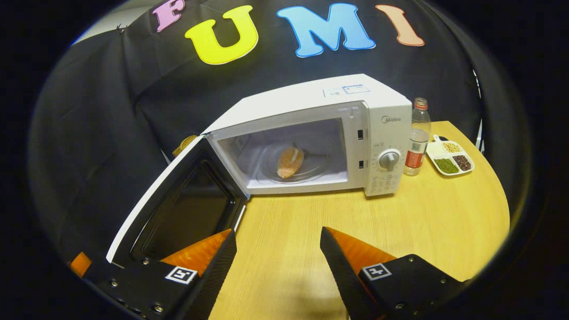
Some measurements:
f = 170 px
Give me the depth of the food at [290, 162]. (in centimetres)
roughly 44.1 cm

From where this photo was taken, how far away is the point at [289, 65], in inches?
roughly 23.2 in

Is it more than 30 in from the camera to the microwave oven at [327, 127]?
no

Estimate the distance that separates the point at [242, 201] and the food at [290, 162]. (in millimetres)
roughly 176 mm

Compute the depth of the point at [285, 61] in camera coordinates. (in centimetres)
roughly 57.6 cm

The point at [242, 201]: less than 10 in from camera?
no

